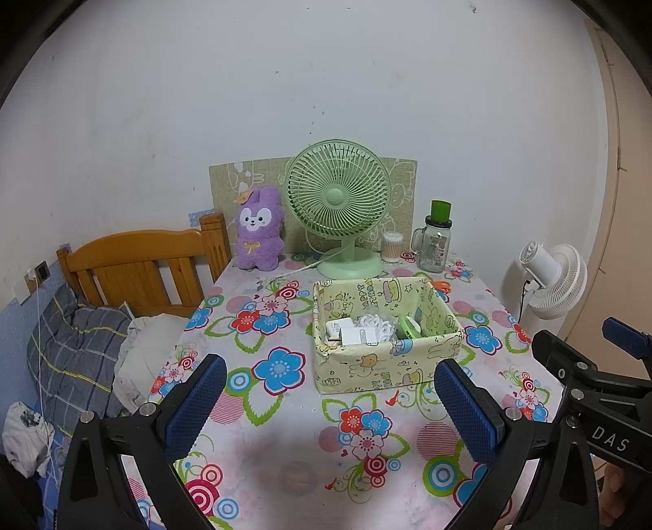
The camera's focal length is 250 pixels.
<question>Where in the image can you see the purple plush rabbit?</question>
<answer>[261, 228]</answer>
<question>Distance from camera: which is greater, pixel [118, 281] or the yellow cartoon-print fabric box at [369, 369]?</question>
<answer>pixel [118, 281]</answer>
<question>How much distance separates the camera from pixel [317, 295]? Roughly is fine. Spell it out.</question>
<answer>fifteen inches</answer>
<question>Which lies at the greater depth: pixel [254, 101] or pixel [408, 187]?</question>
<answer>pixel [408, 187]</answer>
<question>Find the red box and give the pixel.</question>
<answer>not found</answer>
